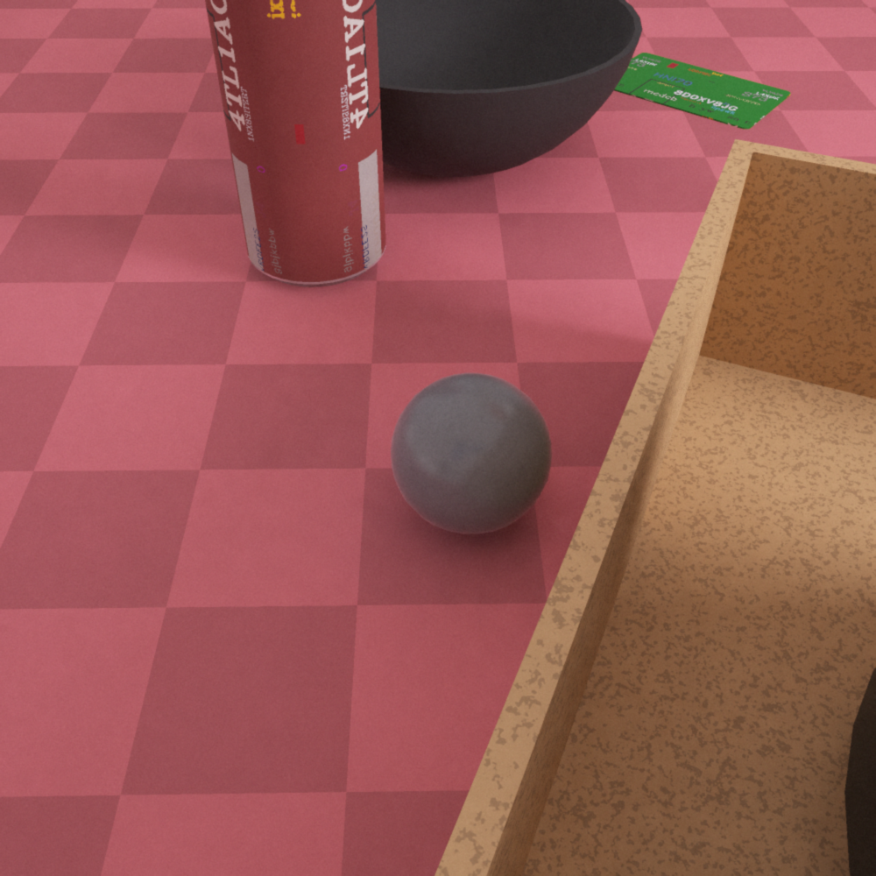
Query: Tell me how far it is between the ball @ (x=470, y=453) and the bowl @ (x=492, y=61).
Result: 29.4 cm
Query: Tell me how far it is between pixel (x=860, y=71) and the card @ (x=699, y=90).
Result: 9.6 cm
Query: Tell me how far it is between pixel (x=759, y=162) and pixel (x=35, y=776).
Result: 23.9 cm
